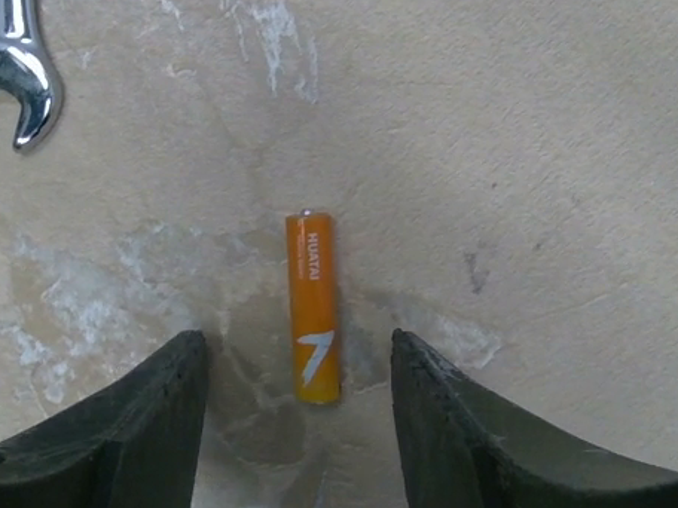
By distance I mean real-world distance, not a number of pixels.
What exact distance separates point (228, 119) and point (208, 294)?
41mm

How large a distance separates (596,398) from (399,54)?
9.5 cm

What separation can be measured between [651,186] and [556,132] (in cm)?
2.6

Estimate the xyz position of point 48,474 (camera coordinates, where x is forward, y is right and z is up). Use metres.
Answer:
(0.062, -0.028, -0.021)

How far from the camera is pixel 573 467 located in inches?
2.87

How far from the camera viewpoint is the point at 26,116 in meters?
0.142

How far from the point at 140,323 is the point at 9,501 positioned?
106 millimetres

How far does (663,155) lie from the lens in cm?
15.3

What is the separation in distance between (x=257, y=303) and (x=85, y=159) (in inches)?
2.05

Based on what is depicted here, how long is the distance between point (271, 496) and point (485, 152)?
97 mm

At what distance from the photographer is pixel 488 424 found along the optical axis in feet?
0.297

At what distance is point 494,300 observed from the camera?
0.155 m

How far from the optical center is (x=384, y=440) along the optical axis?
0.158m

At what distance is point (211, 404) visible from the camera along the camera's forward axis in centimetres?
15.4

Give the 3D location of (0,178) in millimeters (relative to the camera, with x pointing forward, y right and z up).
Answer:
(145, -79, 17)

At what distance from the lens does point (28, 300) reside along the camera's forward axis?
14.9 centimetres

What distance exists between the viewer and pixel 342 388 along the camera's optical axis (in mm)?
156

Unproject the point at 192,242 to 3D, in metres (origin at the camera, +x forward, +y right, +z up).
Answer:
(0.150, -0.034, 0.003)
